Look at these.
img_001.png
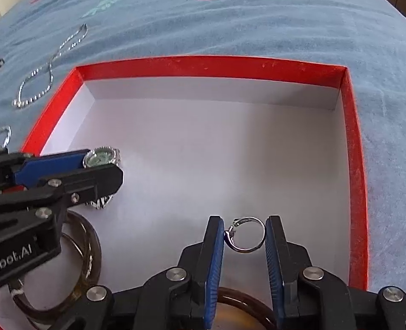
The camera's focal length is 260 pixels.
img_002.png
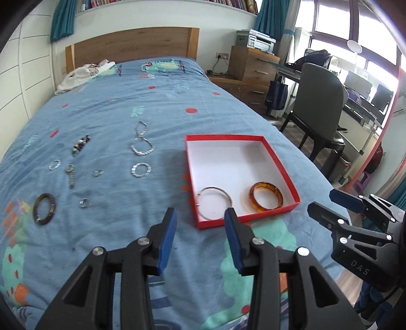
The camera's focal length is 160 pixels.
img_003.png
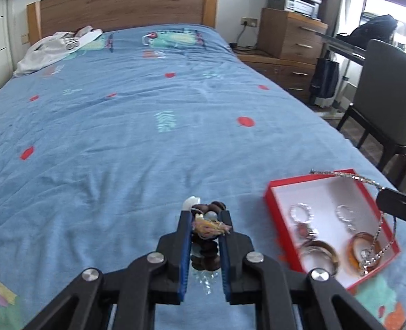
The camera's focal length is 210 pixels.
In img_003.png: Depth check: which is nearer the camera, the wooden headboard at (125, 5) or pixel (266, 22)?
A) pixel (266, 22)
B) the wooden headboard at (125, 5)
B
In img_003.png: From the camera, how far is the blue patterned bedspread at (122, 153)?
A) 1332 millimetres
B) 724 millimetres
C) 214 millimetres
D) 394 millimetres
D
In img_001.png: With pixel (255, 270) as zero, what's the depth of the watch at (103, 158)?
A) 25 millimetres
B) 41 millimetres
B
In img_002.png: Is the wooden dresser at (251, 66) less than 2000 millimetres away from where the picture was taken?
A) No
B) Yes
B
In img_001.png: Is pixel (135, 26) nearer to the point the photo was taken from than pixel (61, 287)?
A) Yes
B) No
B
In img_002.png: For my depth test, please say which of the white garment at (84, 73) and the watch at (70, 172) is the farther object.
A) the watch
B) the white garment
B
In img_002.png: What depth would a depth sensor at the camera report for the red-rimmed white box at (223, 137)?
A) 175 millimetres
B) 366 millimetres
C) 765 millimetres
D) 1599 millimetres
B
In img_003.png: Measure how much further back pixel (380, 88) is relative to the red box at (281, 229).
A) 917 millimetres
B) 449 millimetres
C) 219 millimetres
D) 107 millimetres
B
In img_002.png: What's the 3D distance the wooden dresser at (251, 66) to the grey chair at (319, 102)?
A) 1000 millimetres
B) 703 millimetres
A
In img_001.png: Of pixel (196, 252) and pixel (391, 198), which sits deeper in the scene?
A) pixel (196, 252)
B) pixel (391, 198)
B
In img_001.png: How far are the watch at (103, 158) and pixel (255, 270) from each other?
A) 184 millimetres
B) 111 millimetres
B
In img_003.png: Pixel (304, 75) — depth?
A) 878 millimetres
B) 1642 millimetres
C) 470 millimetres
B
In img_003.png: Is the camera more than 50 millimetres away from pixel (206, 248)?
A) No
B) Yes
B
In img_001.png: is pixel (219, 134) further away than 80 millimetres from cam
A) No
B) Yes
B
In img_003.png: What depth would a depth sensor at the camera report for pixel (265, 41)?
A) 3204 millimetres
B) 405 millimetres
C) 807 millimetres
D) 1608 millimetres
D
